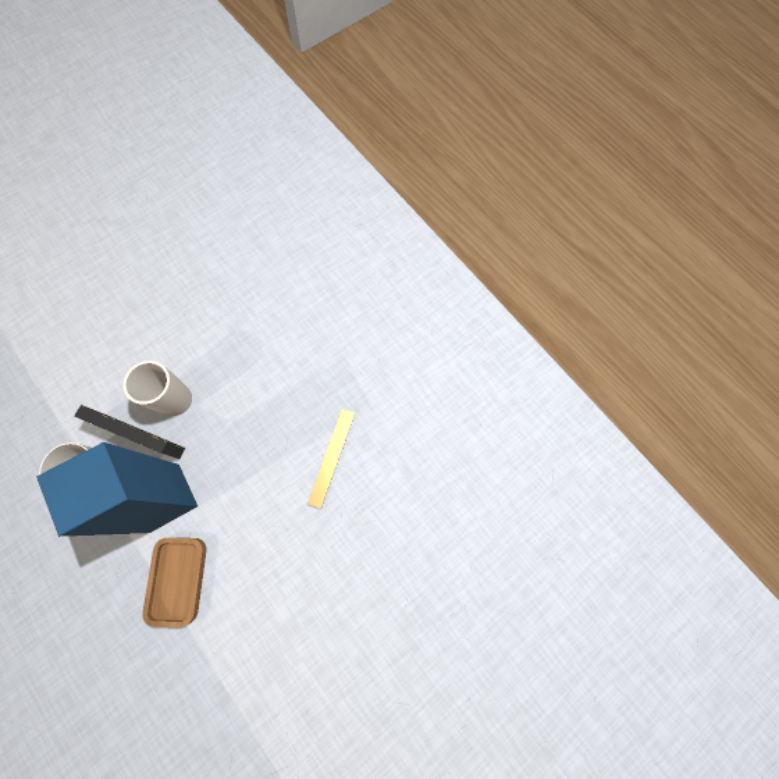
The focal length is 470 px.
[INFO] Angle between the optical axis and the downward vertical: 16°
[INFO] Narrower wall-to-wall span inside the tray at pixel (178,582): 4 cm
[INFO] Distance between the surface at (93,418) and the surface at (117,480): 17 cm
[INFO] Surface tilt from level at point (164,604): 0°
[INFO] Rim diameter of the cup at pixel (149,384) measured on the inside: 4 cm
